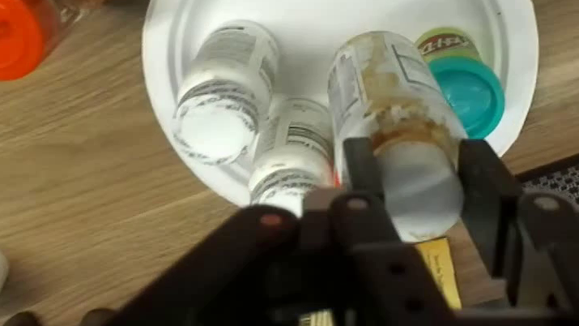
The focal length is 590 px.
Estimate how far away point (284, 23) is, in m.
0.337
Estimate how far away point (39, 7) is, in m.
0.234
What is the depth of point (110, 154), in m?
0.393
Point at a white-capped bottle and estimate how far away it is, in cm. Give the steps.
Pixel: (230, 78)
Opposite edges: (186, 75), (266, 108)
Apparent span = √((266 - 186)² + (108 - 75)²) = 87 px
Physical span ≈ 4.2 cm
Depth = focal length · physical span / apparent span = 590 · 4.2 / 87 = 28.5 cm
